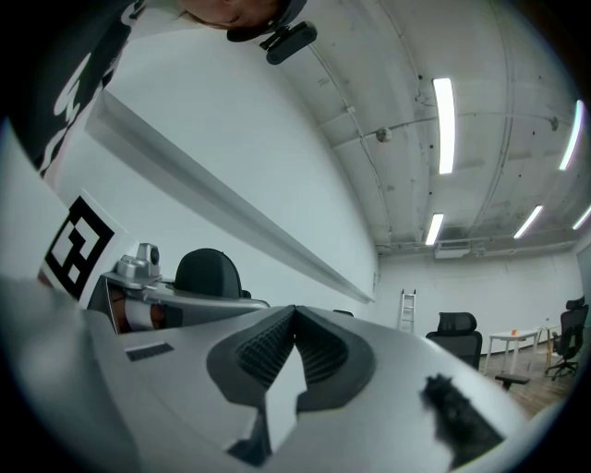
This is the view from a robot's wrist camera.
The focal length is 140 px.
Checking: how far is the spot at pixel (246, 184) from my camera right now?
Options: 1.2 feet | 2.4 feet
2.4 feet
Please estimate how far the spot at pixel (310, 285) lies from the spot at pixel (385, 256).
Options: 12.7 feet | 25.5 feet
12.7 feet
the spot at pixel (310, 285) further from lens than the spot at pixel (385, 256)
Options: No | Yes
No
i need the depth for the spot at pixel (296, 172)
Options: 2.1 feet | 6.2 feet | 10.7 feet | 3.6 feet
3.6 feet
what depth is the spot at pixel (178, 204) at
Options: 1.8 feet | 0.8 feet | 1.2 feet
1.8 feet
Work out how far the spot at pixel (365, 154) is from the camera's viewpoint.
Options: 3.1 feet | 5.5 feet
5.5 feet
